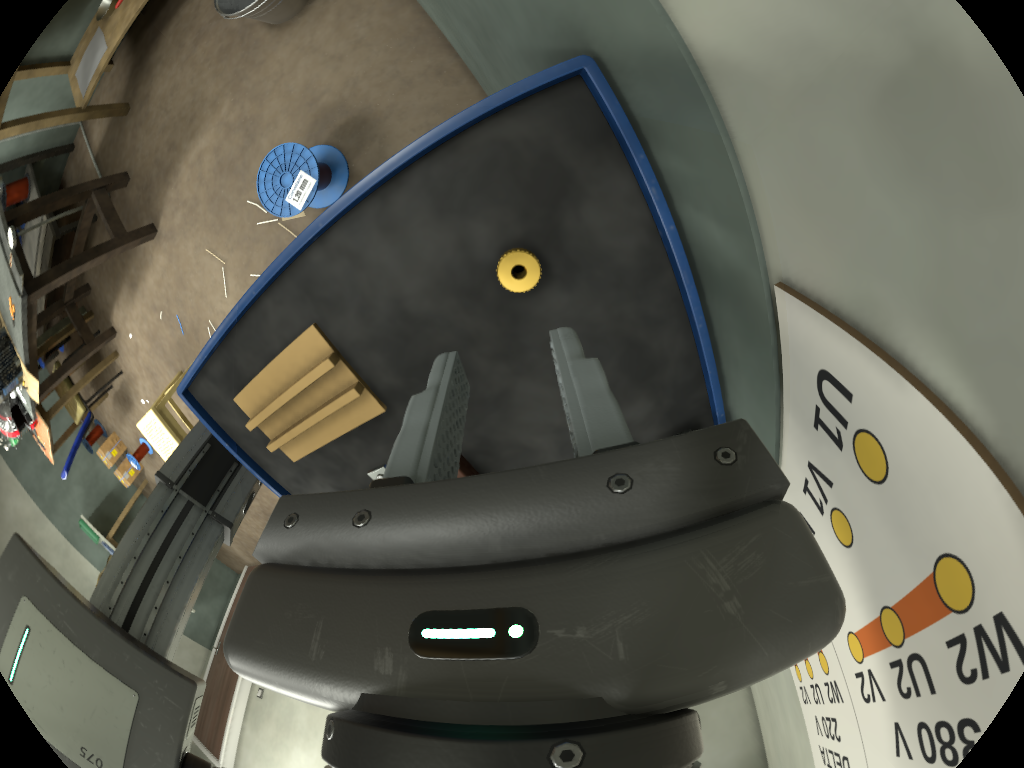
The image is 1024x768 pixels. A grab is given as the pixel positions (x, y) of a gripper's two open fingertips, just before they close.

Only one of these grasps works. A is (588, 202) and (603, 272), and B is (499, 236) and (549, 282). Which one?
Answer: B

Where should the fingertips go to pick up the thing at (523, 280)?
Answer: [[481, 271], [555, 264]]

